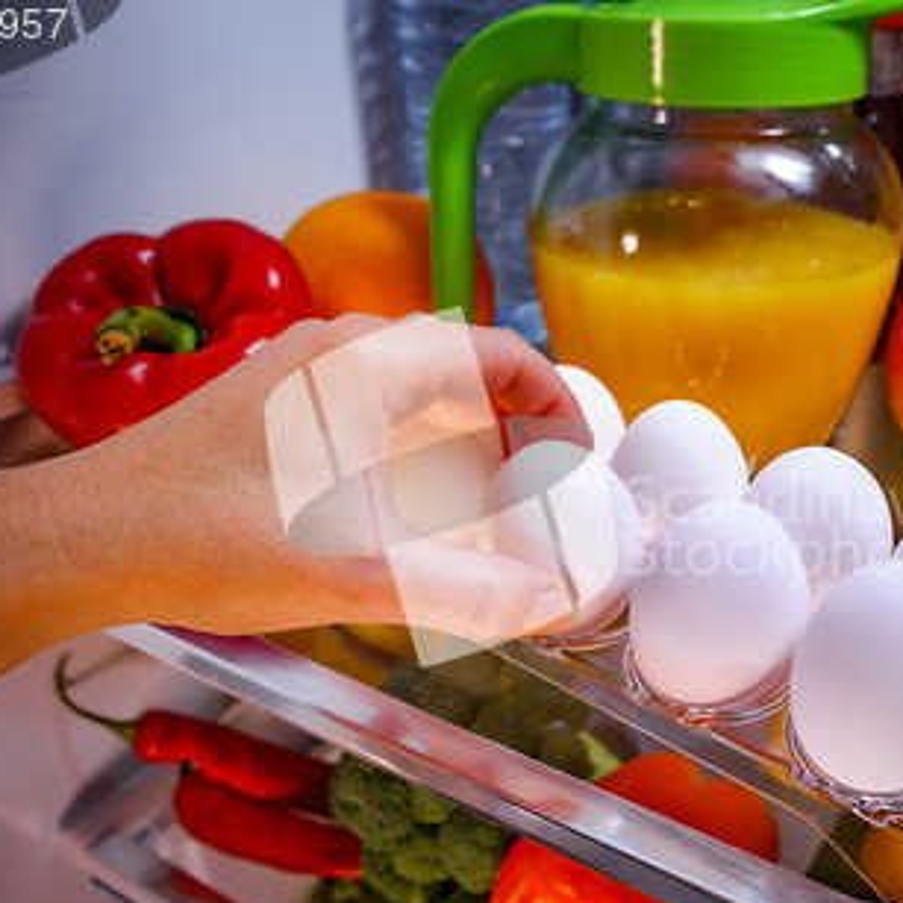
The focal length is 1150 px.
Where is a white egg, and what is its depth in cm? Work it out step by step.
Location: (892, 683)
Edges: (886, 563), (898, 792)
Size in pixels = √((898 − 886)² + (792 − 563)²) = 229 px
True size ≈ 4.9 cm
Depth = focal length × true size / size in pixels = 1150 × 4.9 / 229 = 24.6 cm
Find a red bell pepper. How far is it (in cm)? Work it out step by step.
Location: (151, 322)
Edges: (22, 386), (289, 254)
Size in pixels = √((289 − 22)² + (386 − 254)²) = 298 px
True size ≈ 10.4 cm
Depth = focal length × true size / size in pixels = 1150 × 10.4 / 298 = 40.1 cm
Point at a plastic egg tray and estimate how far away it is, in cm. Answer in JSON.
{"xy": [827, 804], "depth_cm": 26.2}
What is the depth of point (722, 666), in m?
0.271
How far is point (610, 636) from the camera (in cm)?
30.8
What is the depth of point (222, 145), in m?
0.463
